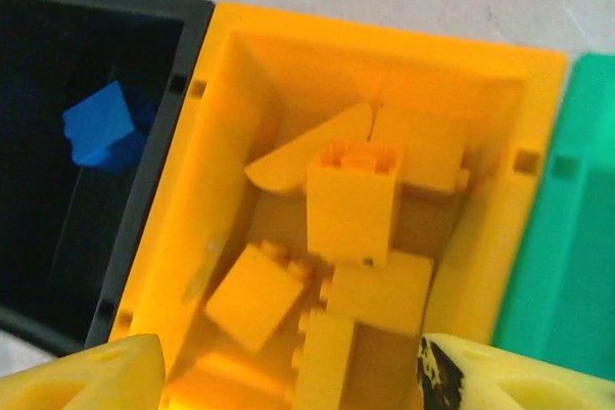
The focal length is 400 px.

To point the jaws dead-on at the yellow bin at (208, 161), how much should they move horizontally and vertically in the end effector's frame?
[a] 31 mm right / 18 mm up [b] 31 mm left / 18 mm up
[b]
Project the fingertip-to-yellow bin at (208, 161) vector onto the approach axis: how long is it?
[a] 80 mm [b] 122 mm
[a]
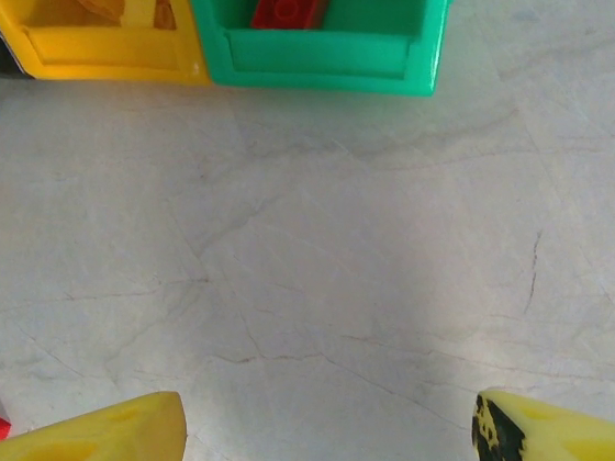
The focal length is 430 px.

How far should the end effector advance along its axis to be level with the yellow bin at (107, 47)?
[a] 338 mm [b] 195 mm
[b]
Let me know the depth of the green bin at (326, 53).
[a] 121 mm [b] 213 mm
[b]
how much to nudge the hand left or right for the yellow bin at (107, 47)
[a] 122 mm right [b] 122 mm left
[b]
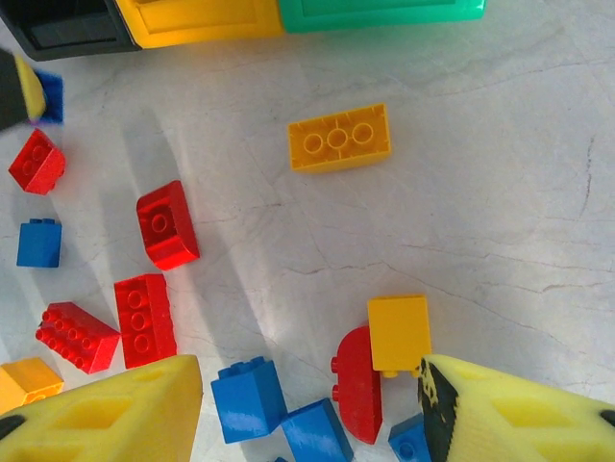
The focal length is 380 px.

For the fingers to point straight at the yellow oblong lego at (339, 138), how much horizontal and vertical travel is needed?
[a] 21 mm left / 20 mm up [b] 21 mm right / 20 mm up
[b]
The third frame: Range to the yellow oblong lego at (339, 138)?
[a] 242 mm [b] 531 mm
[a]
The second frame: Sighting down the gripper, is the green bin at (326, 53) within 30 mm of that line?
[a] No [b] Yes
[a]
